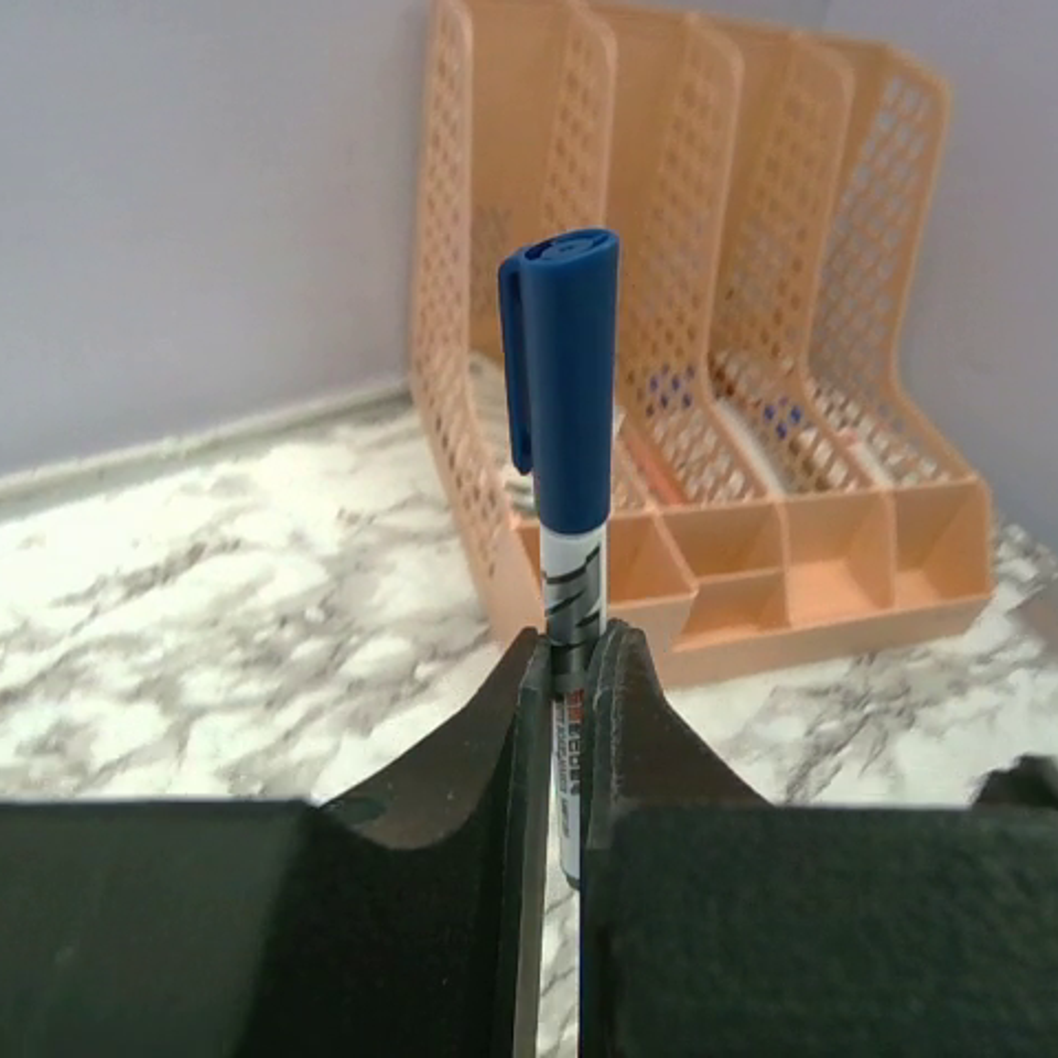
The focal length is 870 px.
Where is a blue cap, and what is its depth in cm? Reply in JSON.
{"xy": [558, 281], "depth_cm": 10.4}
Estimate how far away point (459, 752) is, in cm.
9.1
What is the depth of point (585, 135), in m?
0.509
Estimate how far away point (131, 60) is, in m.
0.419
